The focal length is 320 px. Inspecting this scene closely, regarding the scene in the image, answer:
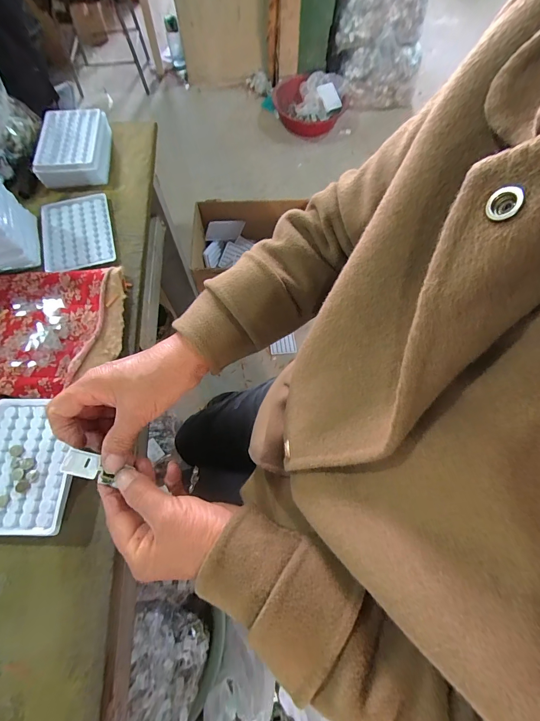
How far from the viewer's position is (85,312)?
39.9 cm

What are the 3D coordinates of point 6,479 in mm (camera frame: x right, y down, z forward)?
(-259, 117, 315)

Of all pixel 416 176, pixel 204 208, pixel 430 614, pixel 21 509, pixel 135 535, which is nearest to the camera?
pixel 430 614

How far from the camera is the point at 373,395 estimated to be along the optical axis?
202 millimetres

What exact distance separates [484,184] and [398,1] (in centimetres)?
187.5

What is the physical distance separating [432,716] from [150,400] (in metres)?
0.269

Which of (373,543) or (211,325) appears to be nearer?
(373,543)

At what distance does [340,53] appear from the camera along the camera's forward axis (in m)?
1.488

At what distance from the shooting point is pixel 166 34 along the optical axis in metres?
1.550

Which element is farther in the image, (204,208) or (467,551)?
(204,208)

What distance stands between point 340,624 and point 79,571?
259 mm

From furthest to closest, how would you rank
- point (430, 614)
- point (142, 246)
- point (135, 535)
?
point (142, 246), point (135, 535), point (430, 614)

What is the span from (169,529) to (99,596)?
0.499 ft

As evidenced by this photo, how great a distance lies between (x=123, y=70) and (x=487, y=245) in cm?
211.1

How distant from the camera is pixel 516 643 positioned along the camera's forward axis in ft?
0.407

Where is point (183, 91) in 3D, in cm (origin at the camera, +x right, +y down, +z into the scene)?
(-43.8, -135.9, 162.1)

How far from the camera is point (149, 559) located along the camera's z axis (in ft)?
0.776

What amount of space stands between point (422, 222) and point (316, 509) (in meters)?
0.193

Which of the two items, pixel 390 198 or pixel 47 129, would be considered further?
pixel 47 129

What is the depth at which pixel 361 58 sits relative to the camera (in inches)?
57.08

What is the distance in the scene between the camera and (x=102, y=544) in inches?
12.67

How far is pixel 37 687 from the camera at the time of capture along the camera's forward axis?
0.908 feet

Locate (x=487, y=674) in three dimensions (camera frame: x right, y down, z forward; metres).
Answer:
(0.085, 0.123, 0.125)
